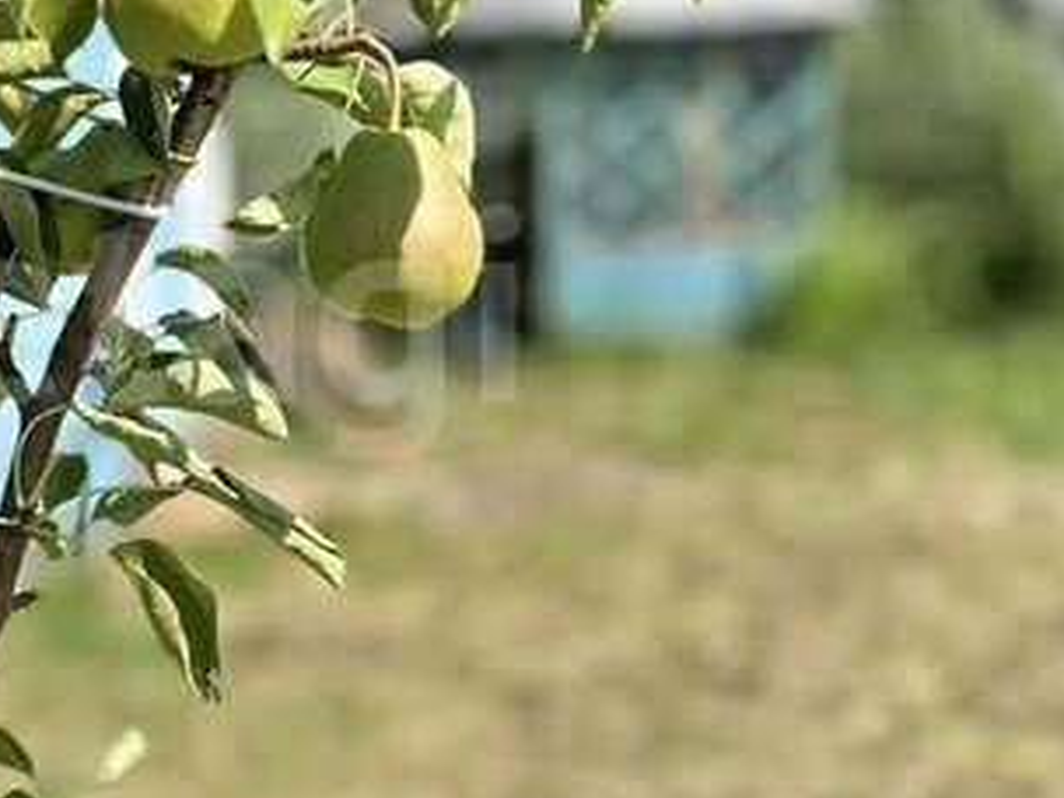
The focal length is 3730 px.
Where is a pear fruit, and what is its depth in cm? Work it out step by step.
Location: (393, 232)
Edge pixels: (386, 131), (404, 327)
Size in pixels = sqrt((404 - 386)**2 + (327 - 131)**2) = 197 px
Physical size ~ 7.3 cm
Distance = focal length * physical size / size in pixels = 3730 * 7.3 / 197 = 138.2 cm
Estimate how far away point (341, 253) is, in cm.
137.8
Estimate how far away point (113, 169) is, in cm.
139.4
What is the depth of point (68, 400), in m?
1.438
